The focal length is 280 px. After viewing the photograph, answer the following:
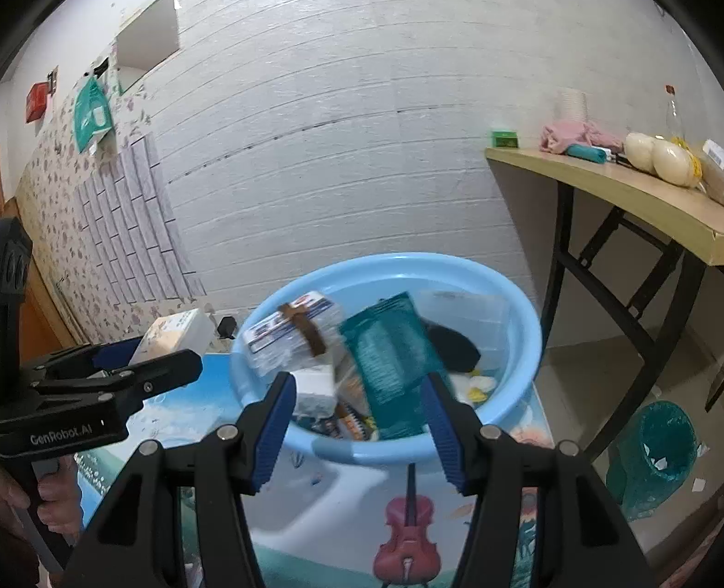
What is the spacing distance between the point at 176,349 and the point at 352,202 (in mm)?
600

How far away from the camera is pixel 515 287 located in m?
0.23

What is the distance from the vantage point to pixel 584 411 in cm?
65.8

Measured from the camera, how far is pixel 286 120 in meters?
0.57

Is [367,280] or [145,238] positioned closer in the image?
[367,280]

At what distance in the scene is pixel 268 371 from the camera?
18.6 cm

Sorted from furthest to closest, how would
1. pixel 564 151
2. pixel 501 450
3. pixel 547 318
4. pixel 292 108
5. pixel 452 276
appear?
pixel 547 318
pixel 292 108
pixel 564 151
pixel 452 276
pixel 501 450

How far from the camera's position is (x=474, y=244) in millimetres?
690

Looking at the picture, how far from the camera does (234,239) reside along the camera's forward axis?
74.8 centimetres

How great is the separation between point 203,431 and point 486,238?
0.72 metres

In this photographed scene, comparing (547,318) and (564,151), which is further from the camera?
(547,318)

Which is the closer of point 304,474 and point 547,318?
point 304,474

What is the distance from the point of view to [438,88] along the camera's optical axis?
1.644 feet

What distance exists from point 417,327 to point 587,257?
53.1 cm

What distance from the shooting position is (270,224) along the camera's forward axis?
2.359ft

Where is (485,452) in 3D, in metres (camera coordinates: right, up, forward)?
(0.036, -0.045, 0.067)

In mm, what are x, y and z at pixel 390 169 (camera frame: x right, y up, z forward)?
(69, 294, 621)

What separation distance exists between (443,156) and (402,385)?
23.55 inches

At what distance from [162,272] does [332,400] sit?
970mm

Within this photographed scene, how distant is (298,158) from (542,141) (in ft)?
1.84

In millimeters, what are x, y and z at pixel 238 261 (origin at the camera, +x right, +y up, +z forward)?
(-368, 100, 786)

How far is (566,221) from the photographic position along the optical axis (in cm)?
50.3

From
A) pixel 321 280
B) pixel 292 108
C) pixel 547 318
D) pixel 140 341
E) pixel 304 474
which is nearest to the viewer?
pixel 140 341
